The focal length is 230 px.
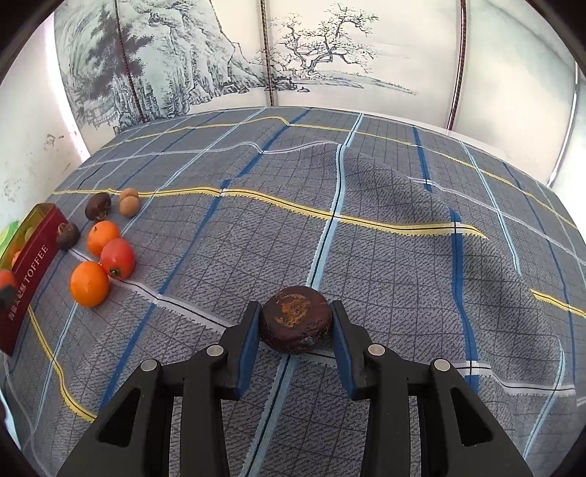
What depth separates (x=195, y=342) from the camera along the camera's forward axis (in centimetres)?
11.6

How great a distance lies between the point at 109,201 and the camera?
21.3 centimetres

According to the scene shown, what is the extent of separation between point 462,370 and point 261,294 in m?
0.131

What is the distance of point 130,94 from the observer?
50.3 cm

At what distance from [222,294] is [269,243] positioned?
5.1cm

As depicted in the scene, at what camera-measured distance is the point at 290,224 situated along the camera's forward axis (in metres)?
0.177

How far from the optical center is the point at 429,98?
15.63 inches

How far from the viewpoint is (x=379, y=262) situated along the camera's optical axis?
0.149m

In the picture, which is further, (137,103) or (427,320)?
(137,103)

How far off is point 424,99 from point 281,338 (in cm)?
61.6

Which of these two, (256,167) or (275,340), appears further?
(256,167)

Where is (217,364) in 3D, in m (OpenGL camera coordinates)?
(-0.027, -0.041, -0.070)

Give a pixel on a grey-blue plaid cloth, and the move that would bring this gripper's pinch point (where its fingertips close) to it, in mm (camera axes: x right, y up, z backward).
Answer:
(384, 235), offset (69, 47, -37)

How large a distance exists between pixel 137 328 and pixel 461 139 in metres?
0.570

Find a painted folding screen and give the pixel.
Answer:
(256, 54)

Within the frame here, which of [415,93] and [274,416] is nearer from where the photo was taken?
[274,416]

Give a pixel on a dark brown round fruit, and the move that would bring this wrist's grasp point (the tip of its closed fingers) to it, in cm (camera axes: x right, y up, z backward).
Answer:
(296,323), offset (0.0, 0.2, 2.8)

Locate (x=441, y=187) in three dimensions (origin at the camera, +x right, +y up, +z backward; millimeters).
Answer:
(166, 68, -207)

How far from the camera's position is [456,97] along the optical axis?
1.169ft

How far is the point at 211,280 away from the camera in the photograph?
14.4 centimetres
